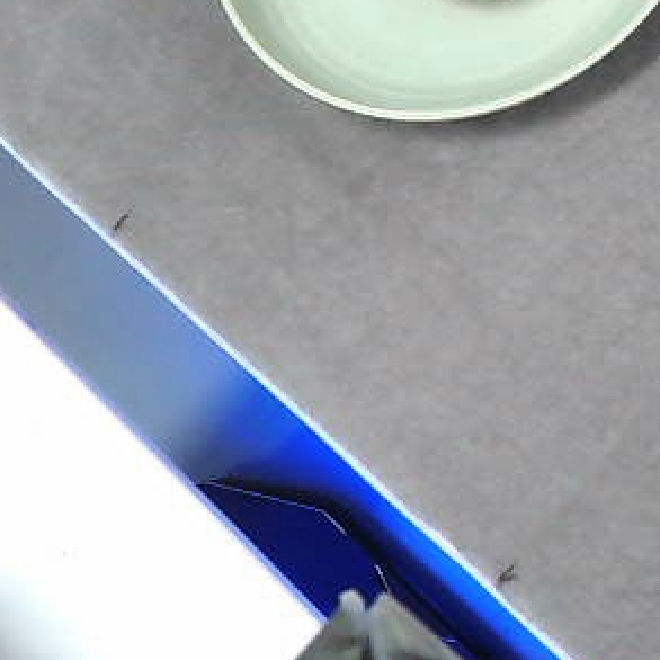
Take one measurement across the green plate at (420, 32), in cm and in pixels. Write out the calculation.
True size ≈ 17.4 cm
Edge pixels: (226, 9), (649, 9)
Size in pixels = 649 − 226 = 423 px
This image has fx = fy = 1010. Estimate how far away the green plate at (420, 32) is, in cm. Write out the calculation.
Depth = focal length × true size / size in pixels = 1010 × 17.4 / 423 = 41.5 cm
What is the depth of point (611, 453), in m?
0.372
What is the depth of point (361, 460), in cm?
39.2
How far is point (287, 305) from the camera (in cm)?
41.2
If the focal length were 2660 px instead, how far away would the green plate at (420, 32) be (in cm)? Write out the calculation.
Depth = focal length × true size / size in pixels = 2660 × 17.4 / 423 = 109.4 cm
